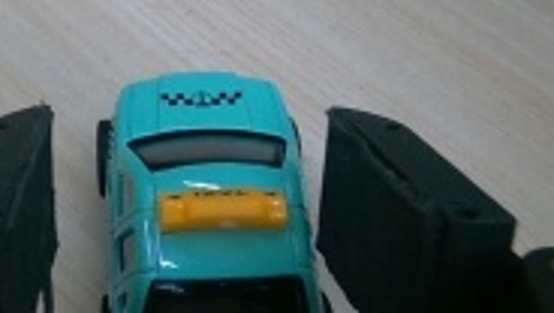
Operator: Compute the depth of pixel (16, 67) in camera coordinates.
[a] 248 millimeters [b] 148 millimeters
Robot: b
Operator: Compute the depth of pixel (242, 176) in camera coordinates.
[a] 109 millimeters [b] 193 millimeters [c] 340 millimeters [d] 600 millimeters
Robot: a
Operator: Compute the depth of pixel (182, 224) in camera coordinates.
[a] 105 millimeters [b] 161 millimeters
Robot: a
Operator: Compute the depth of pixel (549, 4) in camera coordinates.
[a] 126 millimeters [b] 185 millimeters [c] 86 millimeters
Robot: b
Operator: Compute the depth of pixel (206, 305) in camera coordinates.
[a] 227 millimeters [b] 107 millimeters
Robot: b
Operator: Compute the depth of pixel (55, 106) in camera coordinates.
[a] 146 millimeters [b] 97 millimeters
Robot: a
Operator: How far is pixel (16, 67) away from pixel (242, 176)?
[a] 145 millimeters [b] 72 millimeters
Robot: b
